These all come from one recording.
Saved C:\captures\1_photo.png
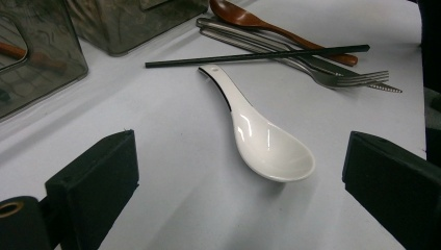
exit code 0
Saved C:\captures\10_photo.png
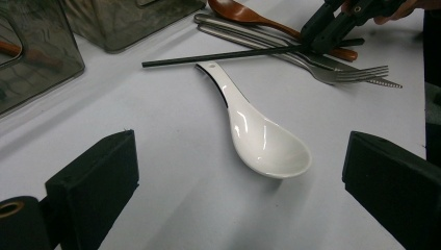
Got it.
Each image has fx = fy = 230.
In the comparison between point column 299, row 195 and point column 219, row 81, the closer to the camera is point column 299, row 195.
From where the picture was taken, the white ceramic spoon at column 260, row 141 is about 0.150 m away.
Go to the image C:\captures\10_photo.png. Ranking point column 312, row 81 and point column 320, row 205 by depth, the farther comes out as point column 312, row 81.
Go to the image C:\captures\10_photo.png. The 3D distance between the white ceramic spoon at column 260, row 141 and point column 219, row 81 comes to 0.062 m.
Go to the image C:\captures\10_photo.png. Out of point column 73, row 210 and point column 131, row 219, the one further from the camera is point column 131, row 219.
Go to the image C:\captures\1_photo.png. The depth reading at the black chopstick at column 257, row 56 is 0.225 m.
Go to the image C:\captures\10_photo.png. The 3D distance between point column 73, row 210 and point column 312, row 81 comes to 0.214 m.
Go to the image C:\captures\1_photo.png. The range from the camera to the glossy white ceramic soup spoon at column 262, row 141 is 0.153 m.
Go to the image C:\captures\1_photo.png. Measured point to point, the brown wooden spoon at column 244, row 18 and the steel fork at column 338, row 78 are 0.125 m apart.
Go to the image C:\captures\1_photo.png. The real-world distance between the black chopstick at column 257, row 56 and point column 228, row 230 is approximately 0.165 m.
